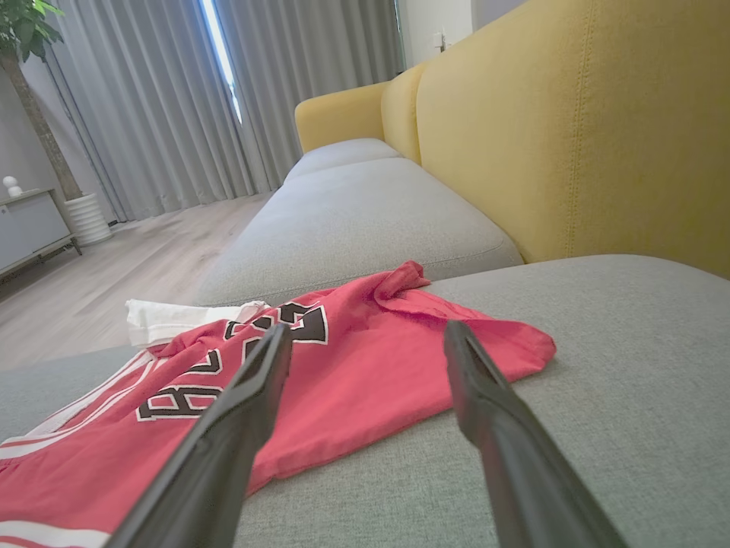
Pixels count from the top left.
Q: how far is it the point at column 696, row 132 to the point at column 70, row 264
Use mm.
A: 3126mm
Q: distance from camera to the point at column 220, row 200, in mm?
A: 3598mm
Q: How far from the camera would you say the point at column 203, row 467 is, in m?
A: 0.064m
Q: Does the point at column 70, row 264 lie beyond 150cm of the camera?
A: yes
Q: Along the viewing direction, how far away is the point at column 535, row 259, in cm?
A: 60.2cm
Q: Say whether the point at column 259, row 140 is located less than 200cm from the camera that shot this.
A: no
